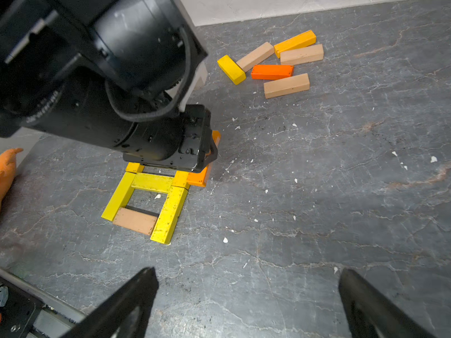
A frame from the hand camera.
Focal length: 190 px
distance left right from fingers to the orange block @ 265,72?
2.8 cm to the right

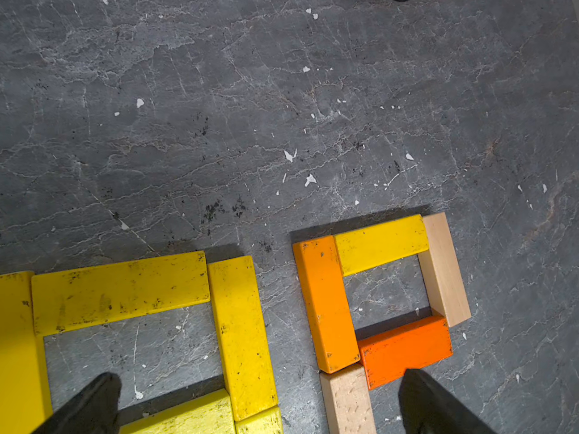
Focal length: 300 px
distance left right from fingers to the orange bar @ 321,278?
4.3 cm to the right

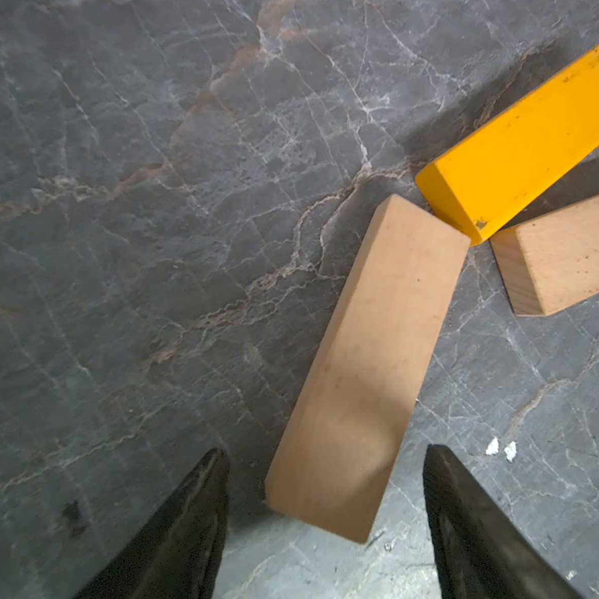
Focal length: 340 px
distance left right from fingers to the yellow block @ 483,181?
5.1 cm to the right

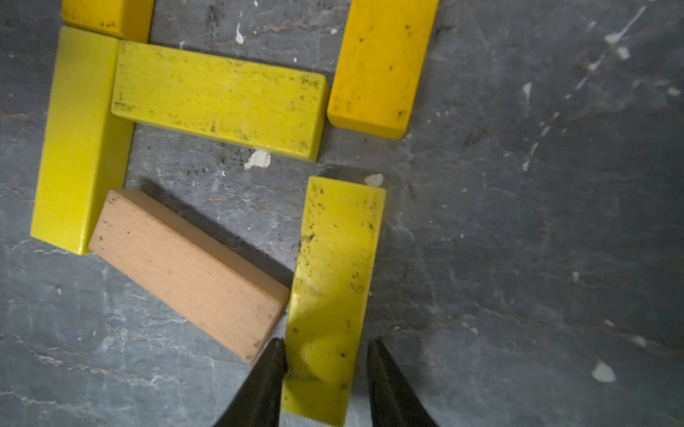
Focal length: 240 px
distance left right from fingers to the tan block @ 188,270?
5.9 cm to the left

